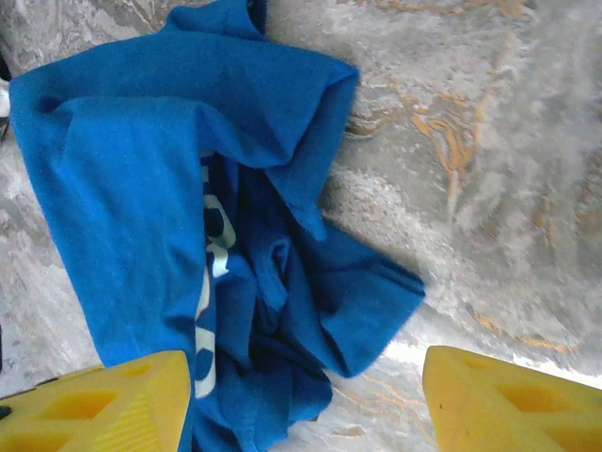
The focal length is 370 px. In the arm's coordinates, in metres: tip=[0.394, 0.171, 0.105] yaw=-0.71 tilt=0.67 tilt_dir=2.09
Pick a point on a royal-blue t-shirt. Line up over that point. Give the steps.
Royal-blue t-shirt: pixel (141, 188)
Spot straight below the gripper: (424, 267)
Gap right in the image ≈ -0.084 m
Gap up in the image ≈ 0.039 m
Image right, in the arm's axes = (cos(yaw), sin(yaw)) = (cos(-0.71), sin(-0.71)) = (0.758, -0.652)
Image up, in the arm's axes = (-sin(yaw), cos(yaw)) = (0.652, 0.758)
Move = gap right * image right + gap up * image up = -0.084 * (0.758, -0.652) + 0.039 * (0.652, 0.758) = (-0.038, 0.084) m
Target = tip + move = (0.394, 0.171) + (-0.038, 0.084) = (0.356, 0.255) m
Distance to move = sqrt((-0.038)^2 + 0.084^2) = 0.092 m
Lined up before the move (within 0.02 m)? 0.092 >= 0.02, so no
